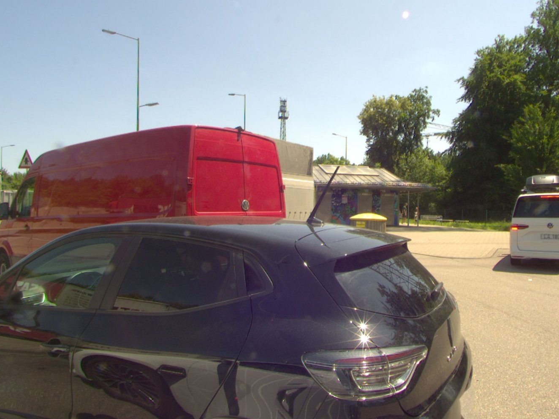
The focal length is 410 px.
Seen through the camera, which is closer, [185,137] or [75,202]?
[185,137]

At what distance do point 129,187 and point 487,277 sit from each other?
24.4 feet

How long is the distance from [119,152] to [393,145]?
215ft

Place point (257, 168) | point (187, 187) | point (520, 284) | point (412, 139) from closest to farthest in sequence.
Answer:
point (187, 187)
point (257, 168)
point (520, 284)
point (412, 139)

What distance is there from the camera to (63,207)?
6972 millimetres

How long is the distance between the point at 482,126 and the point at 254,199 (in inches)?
1946

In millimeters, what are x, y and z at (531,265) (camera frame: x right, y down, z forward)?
(6848, 1458, 10727)

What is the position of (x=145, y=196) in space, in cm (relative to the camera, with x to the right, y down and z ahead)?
(-170, -16, 547)

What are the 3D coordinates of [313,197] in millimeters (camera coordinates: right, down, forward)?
(793, -278, 9524)

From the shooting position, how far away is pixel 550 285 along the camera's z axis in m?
7.80

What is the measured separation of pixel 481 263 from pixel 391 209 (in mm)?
18950

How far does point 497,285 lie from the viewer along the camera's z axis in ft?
25.8

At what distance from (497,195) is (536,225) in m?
41.1

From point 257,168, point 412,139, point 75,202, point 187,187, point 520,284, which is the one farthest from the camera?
point 412,139

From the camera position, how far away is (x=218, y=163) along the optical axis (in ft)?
17.5

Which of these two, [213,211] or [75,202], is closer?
[213,211]

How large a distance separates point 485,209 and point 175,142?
5138cm

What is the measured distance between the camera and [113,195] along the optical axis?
598cm

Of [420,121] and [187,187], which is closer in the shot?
[187,187]

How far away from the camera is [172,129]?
5.30 meters

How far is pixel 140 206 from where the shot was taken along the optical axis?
5.56m

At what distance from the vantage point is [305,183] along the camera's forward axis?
9292 millimetres

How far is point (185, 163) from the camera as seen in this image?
507 cm
